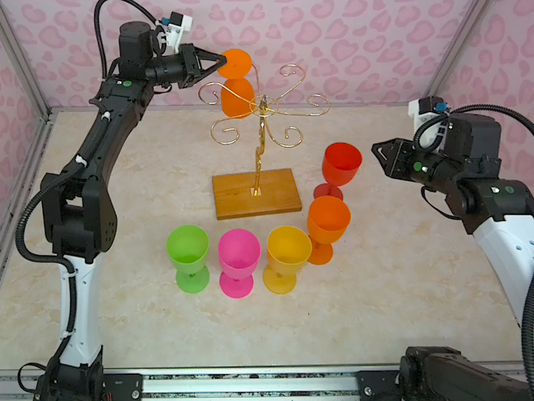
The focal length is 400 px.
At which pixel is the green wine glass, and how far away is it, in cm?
(188, 246), 82.9 cm
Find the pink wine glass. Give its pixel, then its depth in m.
(240, 249), 0.821 m
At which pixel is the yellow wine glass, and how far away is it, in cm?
(289, 248), 80.4 cm
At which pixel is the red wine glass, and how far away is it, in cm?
(341, 163), 90.5 cm
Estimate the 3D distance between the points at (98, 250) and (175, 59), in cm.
38.8
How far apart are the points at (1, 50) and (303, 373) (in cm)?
103.9
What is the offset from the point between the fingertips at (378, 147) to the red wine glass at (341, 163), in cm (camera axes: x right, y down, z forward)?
-2.7, 3.7, 13.5
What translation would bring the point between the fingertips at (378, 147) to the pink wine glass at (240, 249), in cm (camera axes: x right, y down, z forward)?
-26.1, 20.9, 5.1
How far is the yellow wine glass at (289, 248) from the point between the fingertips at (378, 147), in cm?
26.3
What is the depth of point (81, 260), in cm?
60.1
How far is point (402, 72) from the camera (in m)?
1.178
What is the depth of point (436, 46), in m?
1.112
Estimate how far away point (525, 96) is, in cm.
88.9
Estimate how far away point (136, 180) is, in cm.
107.4
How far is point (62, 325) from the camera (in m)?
0.630
